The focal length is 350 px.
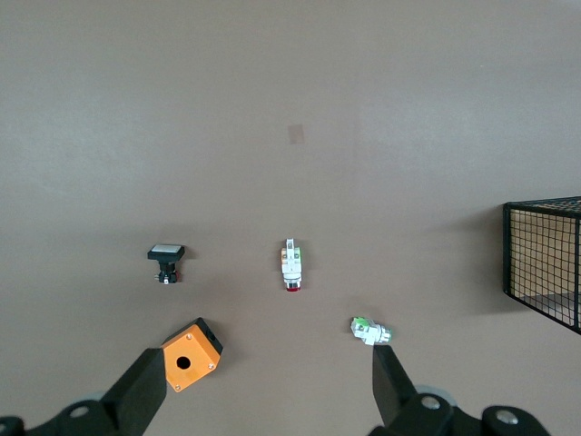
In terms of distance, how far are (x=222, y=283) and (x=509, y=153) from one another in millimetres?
518

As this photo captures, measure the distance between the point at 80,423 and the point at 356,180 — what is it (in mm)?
514

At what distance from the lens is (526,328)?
1.987ft

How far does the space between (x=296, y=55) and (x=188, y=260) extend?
37.0 cm

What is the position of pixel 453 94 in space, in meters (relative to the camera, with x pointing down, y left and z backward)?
(-0.201, -0.254, -0.554)

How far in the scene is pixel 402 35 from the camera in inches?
21.32

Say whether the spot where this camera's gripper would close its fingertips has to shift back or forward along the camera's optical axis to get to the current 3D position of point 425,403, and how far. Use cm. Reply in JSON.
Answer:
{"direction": "back", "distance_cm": 6.0}

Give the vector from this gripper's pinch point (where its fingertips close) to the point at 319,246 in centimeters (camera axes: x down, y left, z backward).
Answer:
(-2.1, -5.3, -42.0)

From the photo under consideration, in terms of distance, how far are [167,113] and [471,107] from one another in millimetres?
483

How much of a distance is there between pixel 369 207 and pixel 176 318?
1.228ft

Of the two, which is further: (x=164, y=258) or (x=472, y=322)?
(x=472, y=322)

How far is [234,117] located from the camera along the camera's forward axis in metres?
0.555

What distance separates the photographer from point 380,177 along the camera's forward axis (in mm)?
570

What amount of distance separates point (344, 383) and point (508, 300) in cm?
31.8

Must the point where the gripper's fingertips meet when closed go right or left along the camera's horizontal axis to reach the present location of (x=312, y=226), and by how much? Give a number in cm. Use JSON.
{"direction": "right", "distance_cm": 4.2}

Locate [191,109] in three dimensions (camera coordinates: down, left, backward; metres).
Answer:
(-0.177, 0.161, -0.553)

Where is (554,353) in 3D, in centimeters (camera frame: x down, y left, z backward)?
(23.2, -45.8, -61.3)

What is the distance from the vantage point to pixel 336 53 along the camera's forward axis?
0.544m

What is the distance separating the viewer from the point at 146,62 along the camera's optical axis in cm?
54.3

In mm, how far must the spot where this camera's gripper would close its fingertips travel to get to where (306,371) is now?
491

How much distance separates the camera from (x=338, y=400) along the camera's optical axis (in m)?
0.620

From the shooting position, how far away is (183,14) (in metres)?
0.534

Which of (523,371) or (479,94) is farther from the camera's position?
(523,371)

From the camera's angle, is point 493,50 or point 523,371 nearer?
point 493,50

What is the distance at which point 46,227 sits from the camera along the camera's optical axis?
0.575 m
